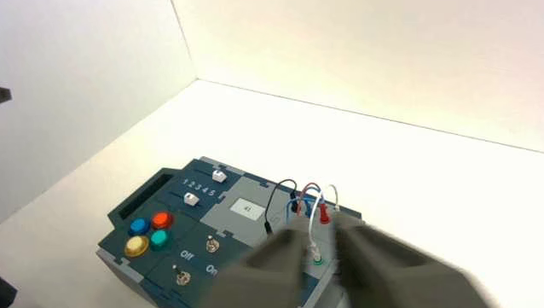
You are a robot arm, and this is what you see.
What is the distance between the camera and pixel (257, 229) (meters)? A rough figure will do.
0.49

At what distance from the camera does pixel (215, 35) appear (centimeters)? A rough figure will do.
91

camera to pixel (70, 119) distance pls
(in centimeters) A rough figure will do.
82

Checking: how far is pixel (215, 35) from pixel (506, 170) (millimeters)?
705

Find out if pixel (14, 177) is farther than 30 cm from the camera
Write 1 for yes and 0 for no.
1

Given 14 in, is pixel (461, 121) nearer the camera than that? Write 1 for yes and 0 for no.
0

